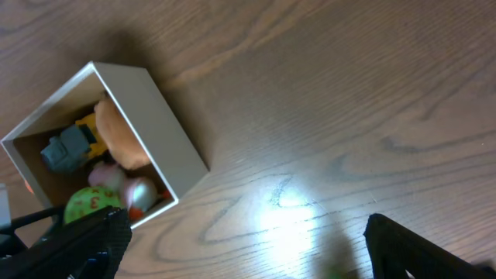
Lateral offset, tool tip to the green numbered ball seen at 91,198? About 21.1cm to the left, I think.
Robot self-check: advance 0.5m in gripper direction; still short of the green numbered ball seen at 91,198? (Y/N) N.
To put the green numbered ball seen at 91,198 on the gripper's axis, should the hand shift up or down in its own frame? You'd move down.
